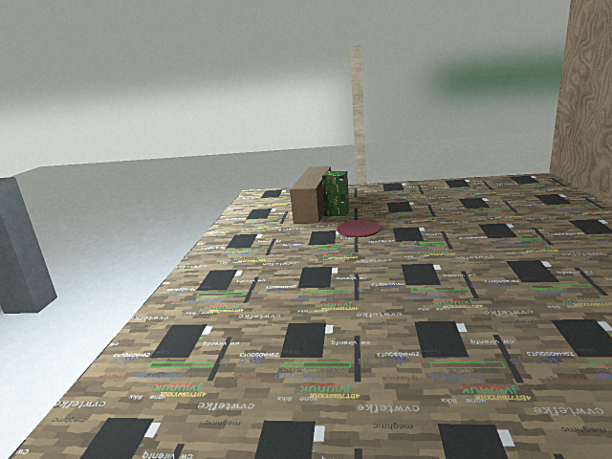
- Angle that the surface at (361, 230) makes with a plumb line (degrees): 89 degrees
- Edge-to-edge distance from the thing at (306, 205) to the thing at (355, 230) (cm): 5.6 centimeters
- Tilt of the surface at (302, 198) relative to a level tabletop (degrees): 90 degrees
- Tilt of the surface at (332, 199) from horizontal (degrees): 90 degrees
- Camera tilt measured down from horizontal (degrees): 21 degrees
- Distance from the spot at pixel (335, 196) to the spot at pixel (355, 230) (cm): 12.8 centimeters
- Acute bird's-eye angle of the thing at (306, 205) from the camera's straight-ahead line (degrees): 14 degrees
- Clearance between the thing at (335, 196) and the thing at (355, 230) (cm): 4.4 centimeters
